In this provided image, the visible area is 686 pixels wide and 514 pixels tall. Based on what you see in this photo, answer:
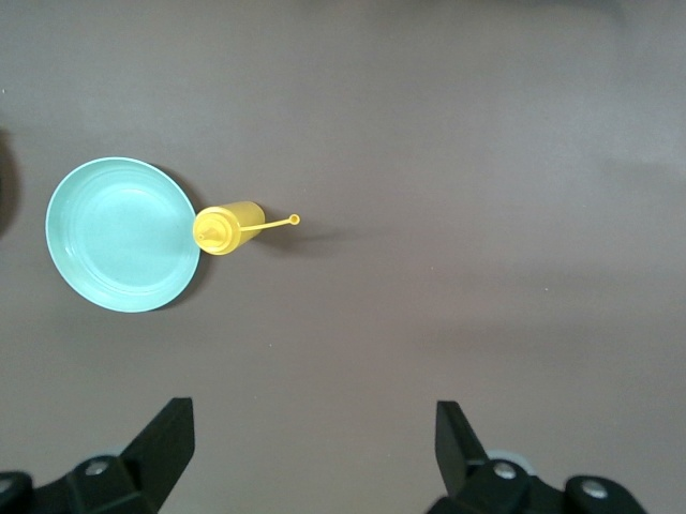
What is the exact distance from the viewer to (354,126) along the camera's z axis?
0.518 meters

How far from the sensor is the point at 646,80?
50.4 cm

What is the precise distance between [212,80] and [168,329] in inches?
13.16

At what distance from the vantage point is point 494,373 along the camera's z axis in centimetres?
57.7

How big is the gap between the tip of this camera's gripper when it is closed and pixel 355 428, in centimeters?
47.2

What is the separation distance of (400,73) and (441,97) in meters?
0.059

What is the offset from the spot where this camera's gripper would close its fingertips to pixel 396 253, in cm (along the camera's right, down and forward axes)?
(7.7, -6.7, 38.2)

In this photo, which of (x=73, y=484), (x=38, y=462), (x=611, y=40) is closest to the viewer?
(x=73, y=484)

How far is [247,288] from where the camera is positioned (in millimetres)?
559

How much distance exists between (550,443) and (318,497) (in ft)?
1.148

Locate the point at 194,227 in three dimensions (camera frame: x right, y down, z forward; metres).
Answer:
(-0.144, -0.030, 0.396)

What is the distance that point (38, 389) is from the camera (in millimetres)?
593

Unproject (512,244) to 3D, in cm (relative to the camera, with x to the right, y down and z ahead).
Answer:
(21.9, -1.9, 54.3)

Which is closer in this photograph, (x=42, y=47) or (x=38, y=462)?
(x=42, y=47)

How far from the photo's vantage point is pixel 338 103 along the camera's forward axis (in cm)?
51.3

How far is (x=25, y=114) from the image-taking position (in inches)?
20.56

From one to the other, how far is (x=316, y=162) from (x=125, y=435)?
1.589ft

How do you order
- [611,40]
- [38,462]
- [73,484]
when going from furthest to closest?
1. [38,462]
2. [611,40]
3. [73,484]

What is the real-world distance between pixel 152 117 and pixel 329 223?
0.853 ft

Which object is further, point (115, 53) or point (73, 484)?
point (115, 53)

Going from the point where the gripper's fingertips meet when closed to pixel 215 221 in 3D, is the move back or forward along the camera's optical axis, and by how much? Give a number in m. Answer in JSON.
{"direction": "forward", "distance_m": 0.225}

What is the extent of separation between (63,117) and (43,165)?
69 mm

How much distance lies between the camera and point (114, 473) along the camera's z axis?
0.343 ft

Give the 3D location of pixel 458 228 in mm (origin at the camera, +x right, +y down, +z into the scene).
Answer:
(146, -39, 539)

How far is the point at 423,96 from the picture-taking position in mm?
511

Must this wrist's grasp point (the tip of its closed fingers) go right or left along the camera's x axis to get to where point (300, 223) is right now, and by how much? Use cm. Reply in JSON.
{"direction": "left", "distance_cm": 4.8}
